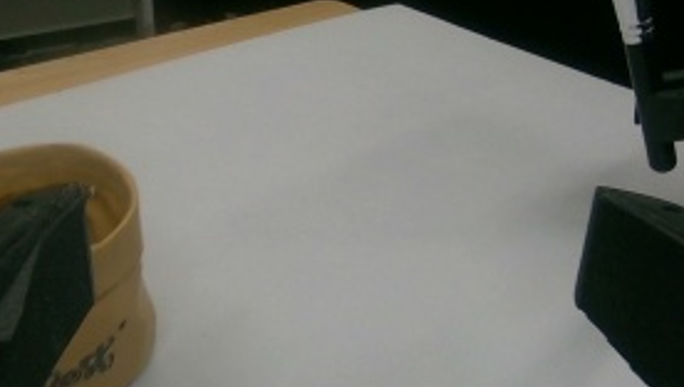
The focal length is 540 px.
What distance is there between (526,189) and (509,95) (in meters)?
0.138

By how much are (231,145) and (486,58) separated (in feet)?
0.951

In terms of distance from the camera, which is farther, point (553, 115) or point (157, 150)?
point (553, 115)

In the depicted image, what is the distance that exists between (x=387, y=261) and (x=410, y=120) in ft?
0.513

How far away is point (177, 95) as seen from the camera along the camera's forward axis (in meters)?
0.384

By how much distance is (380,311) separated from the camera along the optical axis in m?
0.249

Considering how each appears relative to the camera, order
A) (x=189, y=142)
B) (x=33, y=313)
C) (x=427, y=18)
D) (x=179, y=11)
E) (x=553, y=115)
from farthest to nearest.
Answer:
(x=179, y=11), (x=427, y=18), (x=553, y=115), (x=189, y=142), (x=33, y=313)

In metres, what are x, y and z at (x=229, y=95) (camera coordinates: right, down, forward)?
(-0.085, -0.073, 0.395)

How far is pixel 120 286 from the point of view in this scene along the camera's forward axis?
0.167 metres

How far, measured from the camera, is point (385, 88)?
44.2 cm

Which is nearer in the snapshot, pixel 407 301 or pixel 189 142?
pixel 407 301

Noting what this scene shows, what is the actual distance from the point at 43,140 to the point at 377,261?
0.717ft

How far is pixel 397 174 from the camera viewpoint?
1.121 feet

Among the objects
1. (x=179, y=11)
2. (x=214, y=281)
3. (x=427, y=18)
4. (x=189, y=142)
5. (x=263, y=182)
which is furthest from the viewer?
(x=179, y=11)

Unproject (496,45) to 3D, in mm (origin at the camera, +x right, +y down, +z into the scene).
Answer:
(153, -148, 553)

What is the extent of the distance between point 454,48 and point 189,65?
10.13 inches

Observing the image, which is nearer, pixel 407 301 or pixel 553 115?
pixel 407 301

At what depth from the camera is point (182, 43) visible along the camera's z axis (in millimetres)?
509

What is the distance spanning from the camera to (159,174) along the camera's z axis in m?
0.306

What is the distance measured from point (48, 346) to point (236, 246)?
19.5 cm

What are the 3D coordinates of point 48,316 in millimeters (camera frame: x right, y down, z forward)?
(-42, 18, 73)

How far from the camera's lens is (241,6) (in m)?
2.360

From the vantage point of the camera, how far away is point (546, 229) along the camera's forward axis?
0.318 m
